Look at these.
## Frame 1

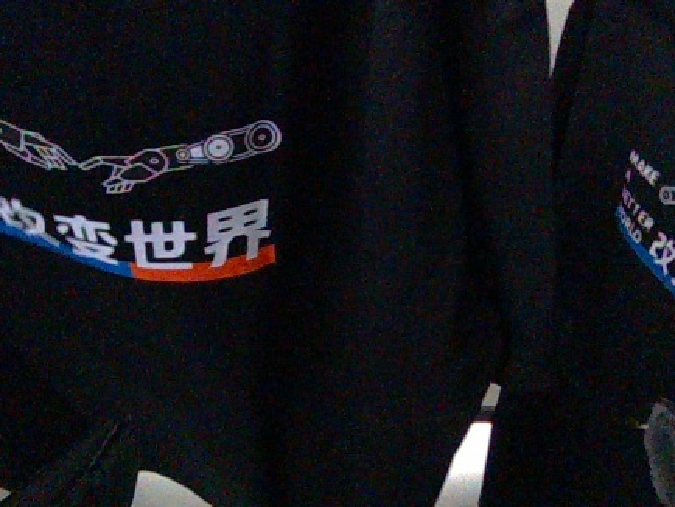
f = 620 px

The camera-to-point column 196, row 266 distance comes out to 12.3 inches.
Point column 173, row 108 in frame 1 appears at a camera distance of 10.1 inches.
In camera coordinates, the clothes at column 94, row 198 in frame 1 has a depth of 11.5 inches.
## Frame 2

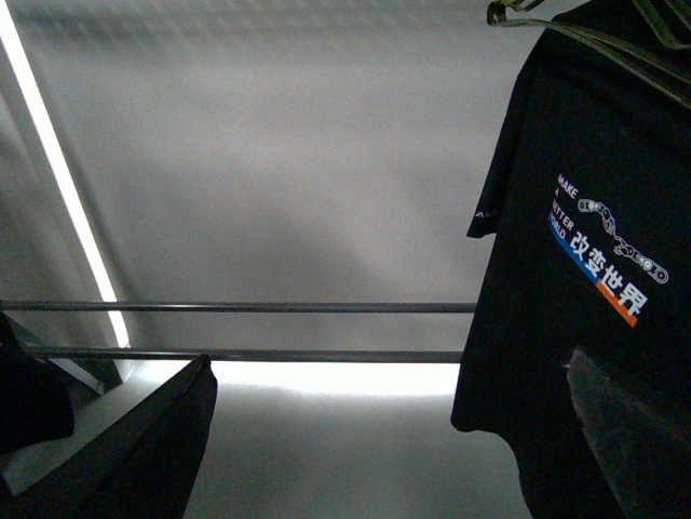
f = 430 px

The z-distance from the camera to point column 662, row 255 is 17.2 inches.
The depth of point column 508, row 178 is 25.8 inches.
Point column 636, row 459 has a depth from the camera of 3.1 inches.
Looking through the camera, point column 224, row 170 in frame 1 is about 10.8 inches away.
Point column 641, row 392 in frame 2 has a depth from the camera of 3.2 inches.
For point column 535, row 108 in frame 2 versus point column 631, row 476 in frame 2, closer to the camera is point column 631, row 476 in frame 2.
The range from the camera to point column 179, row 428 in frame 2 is 3.2 inches.
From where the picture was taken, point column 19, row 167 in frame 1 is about 11.5 inches away.
